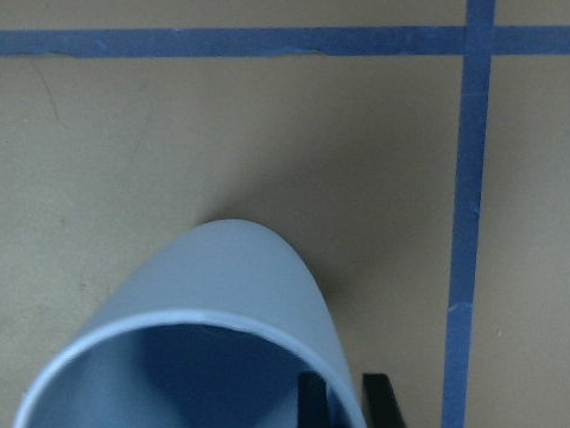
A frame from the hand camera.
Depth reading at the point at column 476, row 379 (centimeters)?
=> Roughly 22.9cm.
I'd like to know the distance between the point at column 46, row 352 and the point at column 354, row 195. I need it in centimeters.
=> Roughly 14.5cm.
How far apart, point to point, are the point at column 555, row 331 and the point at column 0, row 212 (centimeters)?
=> Roughly 22.6cm.
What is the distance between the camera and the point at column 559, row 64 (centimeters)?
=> Roughly 19.3cm.
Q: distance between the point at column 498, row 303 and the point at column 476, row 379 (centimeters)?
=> Roughly 3.5cm.
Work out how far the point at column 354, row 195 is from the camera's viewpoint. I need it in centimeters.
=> Roughly 21.0cm.
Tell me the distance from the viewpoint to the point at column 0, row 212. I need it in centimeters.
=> Roughly 22.0cm.
